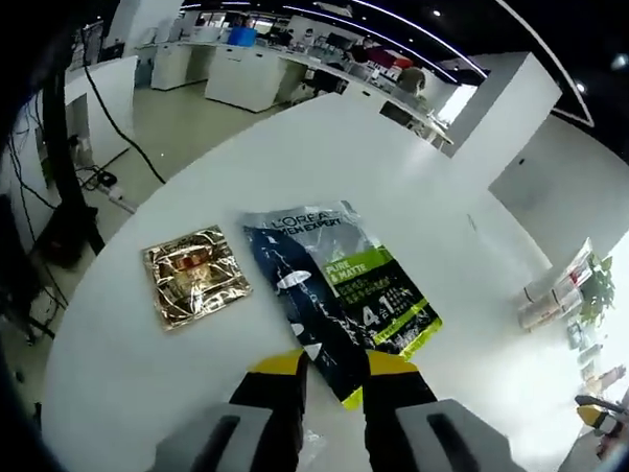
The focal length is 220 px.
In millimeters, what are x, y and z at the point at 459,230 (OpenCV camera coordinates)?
(243, -14, 316)

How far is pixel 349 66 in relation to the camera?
2.637 metres

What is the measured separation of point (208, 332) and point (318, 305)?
0.073m

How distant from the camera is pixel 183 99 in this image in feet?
6.172

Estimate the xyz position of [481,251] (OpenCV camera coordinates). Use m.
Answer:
(0.290, 0.022, 0.306)

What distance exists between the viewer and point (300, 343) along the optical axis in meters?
0.122

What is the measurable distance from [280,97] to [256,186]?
2.679 m

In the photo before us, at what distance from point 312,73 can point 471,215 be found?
3038mm

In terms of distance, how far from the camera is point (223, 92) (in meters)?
1.922

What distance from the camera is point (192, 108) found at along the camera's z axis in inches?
70.65

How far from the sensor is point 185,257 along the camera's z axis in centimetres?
13.1

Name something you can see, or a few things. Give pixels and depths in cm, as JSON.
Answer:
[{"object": "white counter", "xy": [331, 164], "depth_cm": 28.6}, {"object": "gold foil packet", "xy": [195, 276], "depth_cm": 12.6}, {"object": "dark sachet", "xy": [342, 295], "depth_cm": 15.2}]

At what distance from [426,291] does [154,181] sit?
1408 millimetres

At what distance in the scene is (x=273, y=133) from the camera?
0.294 m

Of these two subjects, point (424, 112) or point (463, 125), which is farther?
point (424, 112)

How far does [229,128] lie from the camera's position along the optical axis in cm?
168.6

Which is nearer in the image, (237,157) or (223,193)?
(223,193)

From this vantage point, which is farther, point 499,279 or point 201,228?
point 499,279
